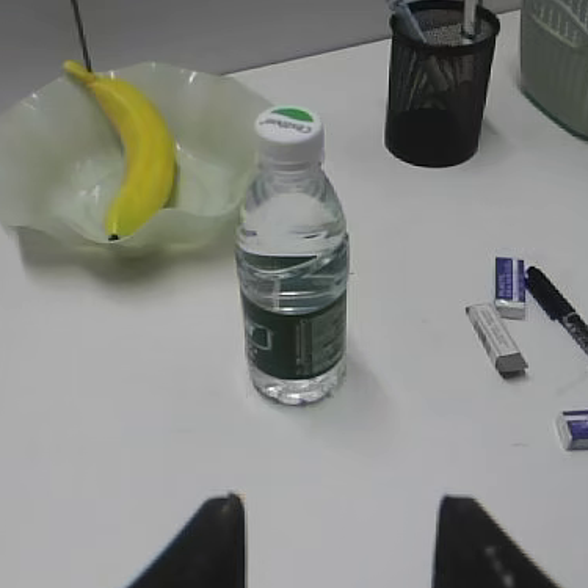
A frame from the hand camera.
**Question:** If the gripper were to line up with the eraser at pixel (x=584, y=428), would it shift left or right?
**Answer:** right

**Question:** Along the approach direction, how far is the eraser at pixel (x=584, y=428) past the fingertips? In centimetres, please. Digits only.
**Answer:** 28.6

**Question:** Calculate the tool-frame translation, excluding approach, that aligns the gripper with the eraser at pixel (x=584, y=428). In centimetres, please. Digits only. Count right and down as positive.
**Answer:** [14.2, 12.7]

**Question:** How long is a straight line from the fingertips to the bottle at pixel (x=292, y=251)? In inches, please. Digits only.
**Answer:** 10.3

